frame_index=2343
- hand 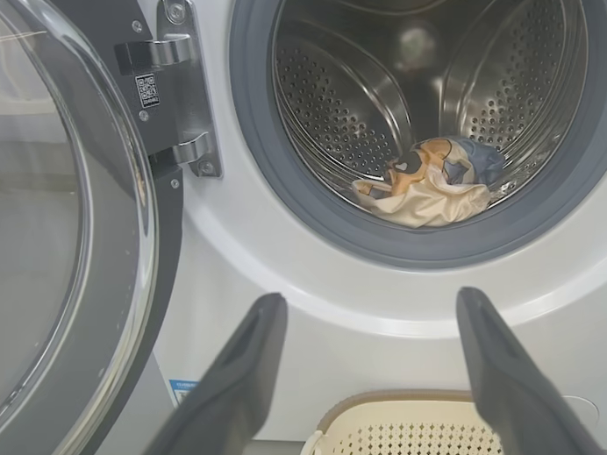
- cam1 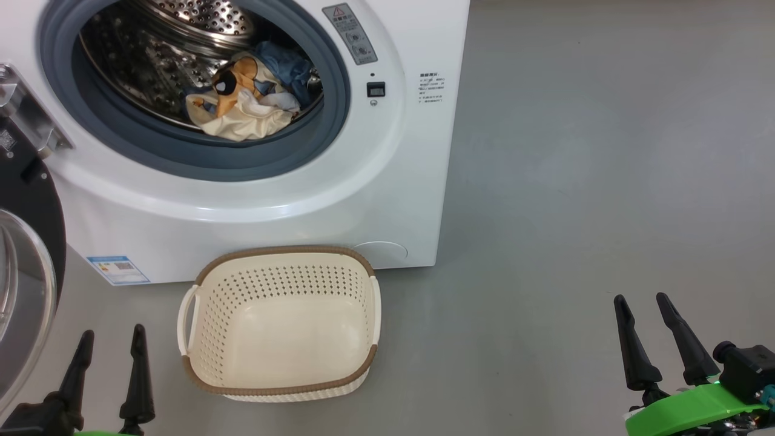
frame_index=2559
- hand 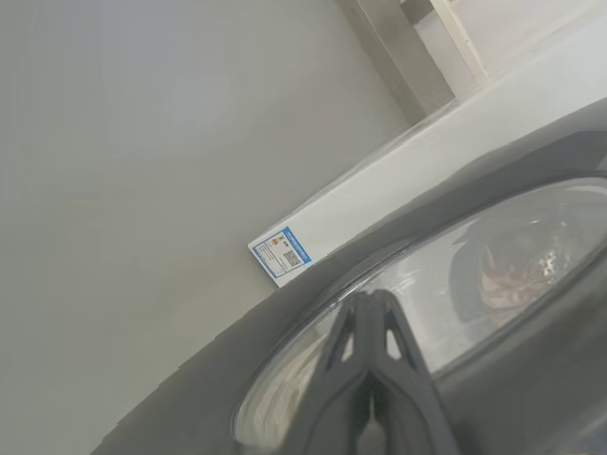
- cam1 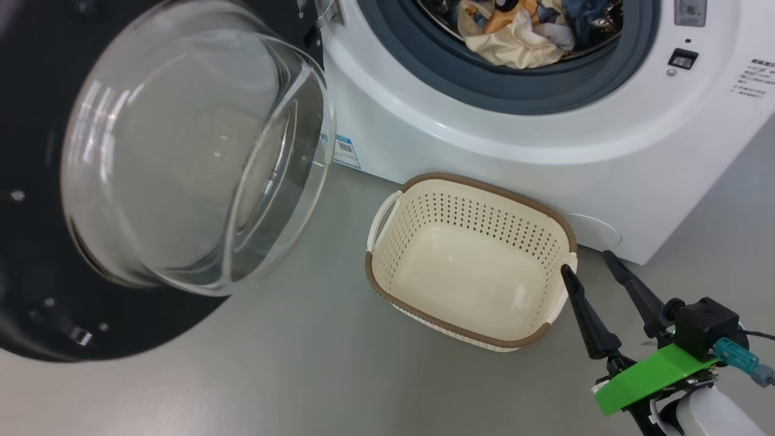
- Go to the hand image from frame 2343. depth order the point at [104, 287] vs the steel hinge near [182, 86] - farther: the steel hinge near [182, 86]
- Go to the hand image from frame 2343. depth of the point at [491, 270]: 41.1 centimetres
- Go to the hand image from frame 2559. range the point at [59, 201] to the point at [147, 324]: 21.5 centimetres
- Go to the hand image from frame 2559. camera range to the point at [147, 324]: 67.1 centimetres
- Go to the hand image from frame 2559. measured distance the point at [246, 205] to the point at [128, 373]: 37.4 centimetres
